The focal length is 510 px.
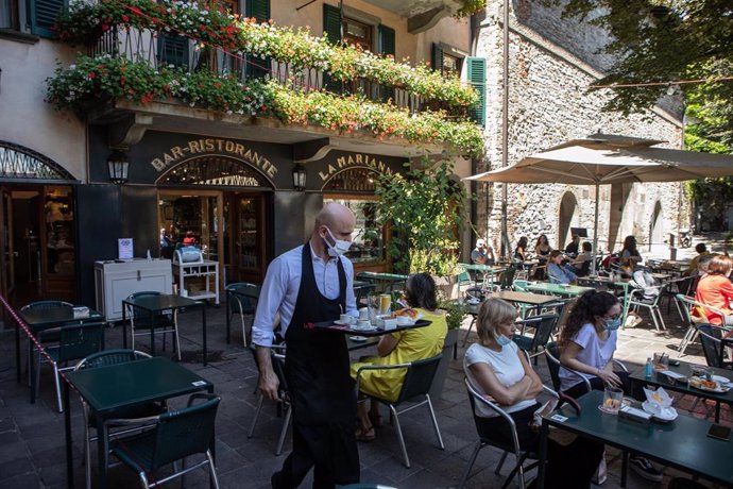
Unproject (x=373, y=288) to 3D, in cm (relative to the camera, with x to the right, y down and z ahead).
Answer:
(10, 66, 752)

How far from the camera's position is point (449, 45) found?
44.8ft

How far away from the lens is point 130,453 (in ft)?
9.30

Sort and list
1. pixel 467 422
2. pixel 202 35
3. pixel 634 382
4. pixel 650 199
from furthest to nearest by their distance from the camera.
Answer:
1. pixel 650 199
2. pixel 202 35
3. pixel 467 422
4. pixel 634 382

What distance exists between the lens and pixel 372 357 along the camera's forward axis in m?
4.08

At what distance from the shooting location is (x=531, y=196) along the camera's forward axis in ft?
50.6

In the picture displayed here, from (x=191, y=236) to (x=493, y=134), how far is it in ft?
27.8

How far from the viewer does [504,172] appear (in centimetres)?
851

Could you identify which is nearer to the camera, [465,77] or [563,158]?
[563,158]

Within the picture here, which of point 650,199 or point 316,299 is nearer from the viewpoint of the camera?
point 316,299

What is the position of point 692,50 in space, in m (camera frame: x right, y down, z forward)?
(6.04, -3.60, 9.38)

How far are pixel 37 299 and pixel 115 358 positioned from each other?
23.0ft

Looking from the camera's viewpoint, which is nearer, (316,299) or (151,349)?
(316,299)

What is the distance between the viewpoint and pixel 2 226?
24.6 ft

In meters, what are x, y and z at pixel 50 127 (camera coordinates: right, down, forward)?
(-4.77, -1.77, 7.63)

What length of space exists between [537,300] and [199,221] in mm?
6771

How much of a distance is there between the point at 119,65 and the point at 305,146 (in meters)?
4.04

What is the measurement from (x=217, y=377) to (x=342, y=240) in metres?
3.58

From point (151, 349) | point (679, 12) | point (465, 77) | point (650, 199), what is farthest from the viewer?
point (650, 199)

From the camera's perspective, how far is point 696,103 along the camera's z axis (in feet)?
76.0

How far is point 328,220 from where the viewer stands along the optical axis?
272 cm

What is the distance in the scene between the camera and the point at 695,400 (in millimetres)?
4781

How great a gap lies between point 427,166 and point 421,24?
760cm
